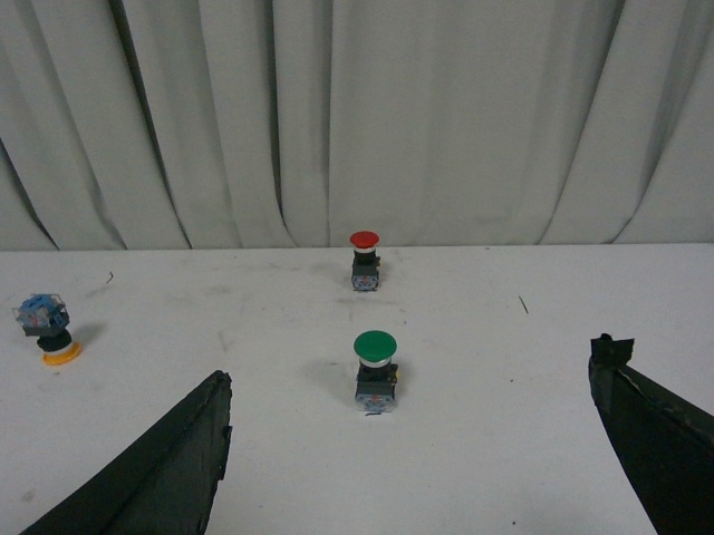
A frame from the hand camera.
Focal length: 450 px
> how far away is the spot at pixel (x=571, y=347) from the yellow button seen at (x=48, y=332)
0.570 metres
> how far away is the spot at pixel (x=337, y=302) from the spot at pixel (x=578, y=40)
0.442 metres
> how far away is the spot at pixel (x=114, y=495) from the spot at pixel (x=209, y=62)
0.573 metres
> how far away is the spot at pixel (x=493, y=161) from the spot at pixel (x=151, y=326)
0.504 metres
